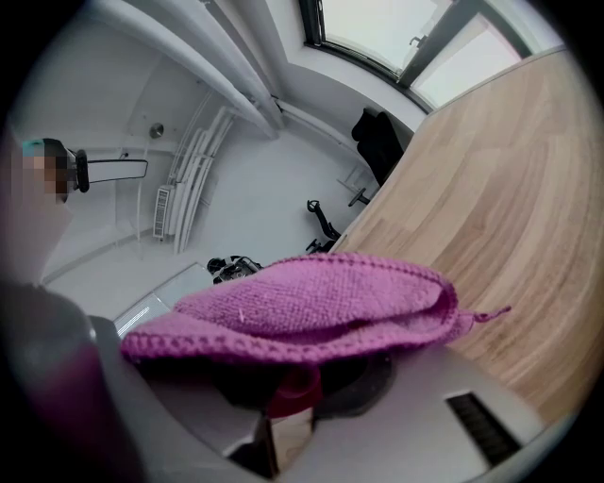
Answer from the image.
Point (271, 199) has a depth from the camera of 228.8 cm.
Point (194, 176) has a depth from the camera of 194.2 cm.
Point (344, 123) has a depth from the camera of 134.8 cm.
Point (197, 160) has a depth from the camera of 172.0 cm.
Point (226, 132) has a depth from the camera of 177.6 cm.
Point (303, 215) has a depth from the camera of 228.5 cm.
